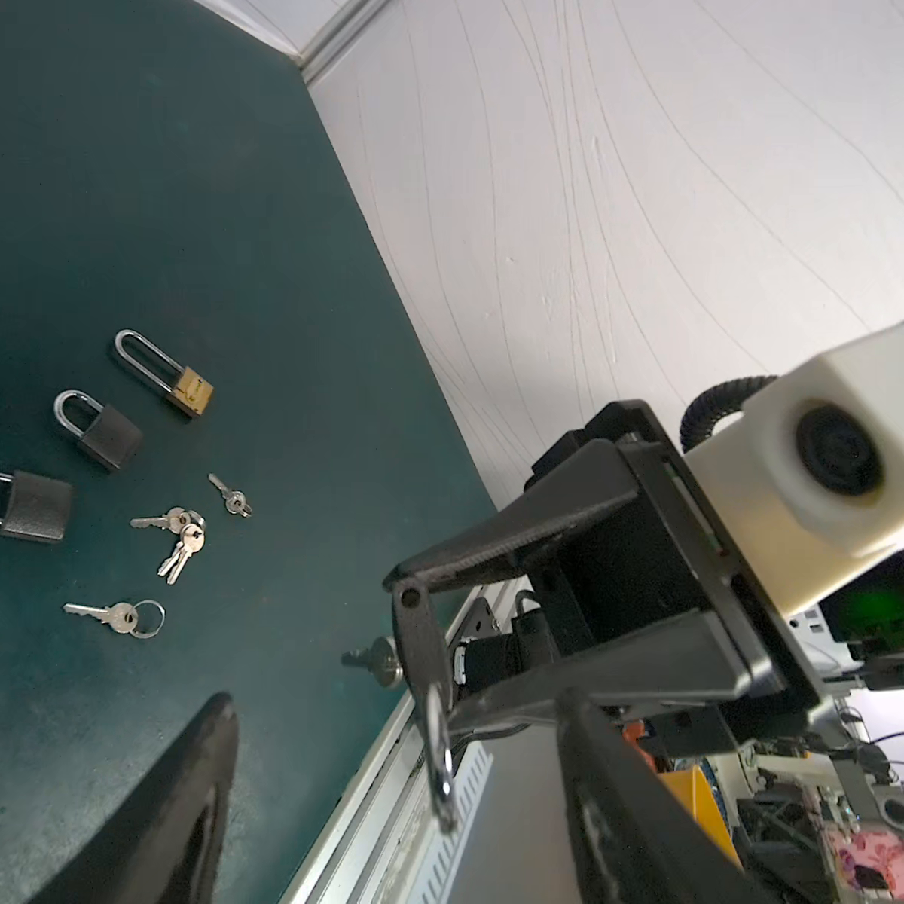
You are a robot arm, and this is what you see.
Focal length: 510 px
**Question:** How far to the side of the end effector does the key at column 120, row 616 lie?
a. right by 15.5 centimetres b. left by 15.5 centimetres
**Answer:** b. left by 15.5 centimetres

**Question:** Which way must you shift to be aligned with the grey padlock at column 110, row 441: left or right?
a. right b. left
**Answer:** b. left

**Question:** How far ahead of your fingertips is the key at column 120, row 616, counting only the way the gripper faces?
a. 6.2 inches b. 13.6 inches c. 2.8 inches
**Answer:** a. 6.2 inches

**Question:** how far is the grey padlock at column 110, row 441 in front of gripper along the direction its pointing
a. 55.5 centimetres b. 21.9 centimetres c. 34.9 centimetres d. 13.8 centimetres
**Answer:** b. 21.9 centimetres

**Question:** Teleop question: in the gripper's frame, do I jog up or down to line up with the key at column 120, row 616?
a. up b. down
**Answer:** b. down

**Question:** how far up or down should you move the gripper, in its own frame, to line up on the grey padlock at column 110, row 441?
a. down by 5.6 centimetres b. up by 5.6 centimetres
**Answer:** a. down by 5.6 centimetres

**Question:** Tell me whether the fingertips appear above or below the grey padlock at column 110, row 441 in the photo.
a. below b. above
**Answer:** a. below

